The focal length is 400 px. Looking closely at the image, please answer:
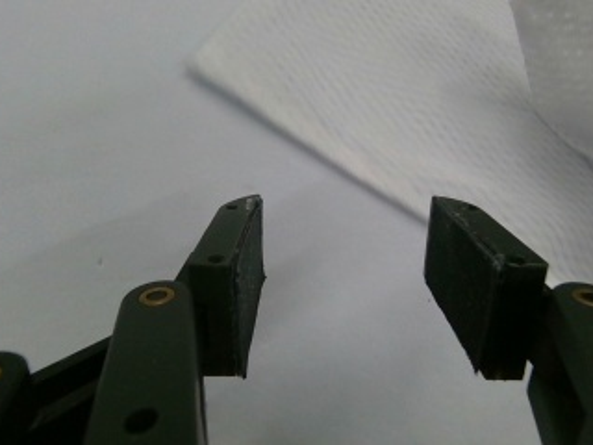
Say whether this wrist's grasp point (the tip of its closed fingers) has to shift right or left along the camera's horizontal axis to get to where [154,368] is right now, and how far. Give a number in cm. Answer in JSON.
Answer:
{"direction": "left", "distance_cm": 3.2}

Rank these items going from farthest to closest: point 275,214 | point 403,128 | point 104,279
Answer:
point 403,128, point 275,214, point 104,279

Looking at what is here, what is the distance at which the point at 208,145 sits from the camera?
158 millimetres

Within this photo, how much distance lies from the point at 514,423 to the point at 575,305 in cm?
9.9

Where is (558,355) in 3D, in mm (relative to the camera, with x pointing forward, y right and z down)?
(66, 44, 22)

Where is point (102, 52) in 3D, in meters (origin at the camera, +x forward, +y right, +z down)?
(0.165, -0.079, -0.069)

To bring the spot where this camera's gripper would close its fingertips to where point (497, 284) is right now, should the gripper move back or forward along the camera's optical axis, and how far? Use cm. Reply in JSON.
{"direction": "back", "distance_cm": 3.9}

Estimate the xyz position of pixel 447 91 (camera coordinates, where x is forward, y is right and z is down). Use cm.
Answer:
(20.4, 7.8, -6.7)

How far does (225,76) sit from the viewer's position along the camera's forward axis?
0.572ft

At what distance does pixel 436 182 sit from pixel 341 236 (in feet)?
0.180

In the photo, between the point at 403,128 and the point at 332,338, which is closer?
the point at 332,338

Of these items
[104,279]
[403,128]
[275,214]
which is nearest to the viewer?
[104,279]

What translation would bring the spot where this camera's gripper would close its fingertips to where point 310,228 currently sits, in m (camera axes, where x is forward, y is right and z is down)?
(0.042, -0.007, 0.000)

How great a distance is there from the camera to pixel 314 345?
0.136 meters

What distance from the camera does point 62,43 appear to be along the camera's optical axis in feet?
0.532

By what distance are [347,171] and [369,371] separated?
7.9 cm

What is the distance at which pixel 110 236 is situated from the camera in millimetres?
136

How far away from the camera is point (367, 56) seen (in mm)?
200

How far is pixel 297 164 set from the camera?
6.46 inches

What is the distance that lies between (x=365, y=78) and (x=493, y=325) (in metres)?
0.148

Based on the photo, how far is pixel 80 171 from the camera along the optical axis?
143 millimetres

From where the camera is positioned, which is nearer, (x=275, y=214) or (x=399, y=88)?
(x=275, y=214)

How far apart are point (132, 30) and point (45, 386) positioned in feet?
0.516

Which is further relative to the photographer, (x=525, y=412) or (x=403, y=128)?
(x=403, y=128)

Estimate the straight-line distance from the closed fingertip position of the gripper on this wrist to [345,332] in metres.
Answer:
0.047

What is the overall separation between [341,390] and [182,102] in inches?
4.91

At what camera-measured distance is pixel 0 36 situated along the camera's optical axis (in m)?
0.157
